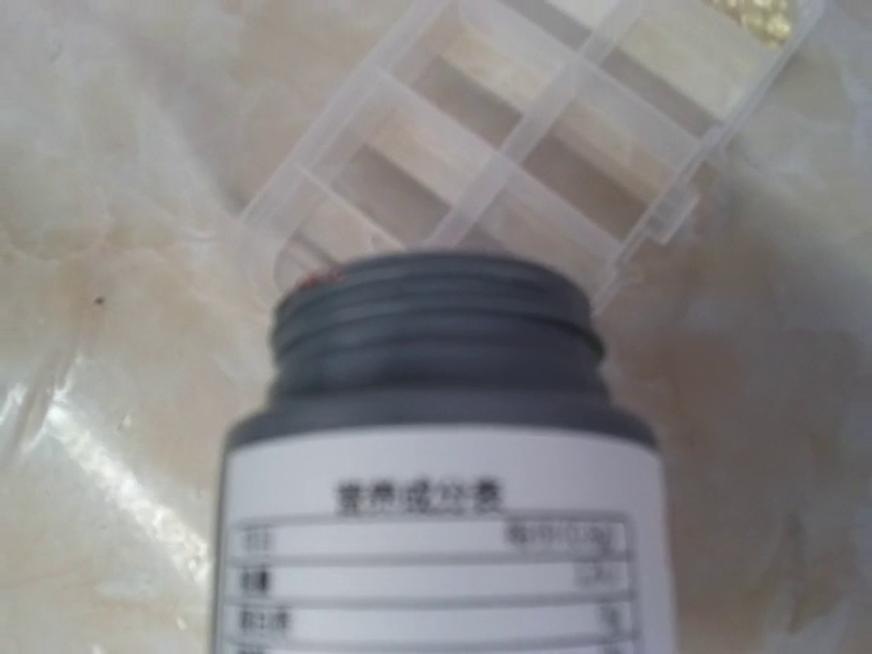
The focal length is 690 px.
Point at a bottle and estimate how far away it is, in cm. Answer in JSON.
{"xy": [440, 487], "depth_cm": 5.6}
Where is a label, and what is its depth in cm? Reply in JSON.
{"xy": [386, 538], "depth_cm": 5.5}
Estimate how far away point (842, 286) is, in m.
0.136
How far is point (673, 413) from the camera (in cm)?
14.0
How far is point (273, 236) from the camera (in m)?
0.156
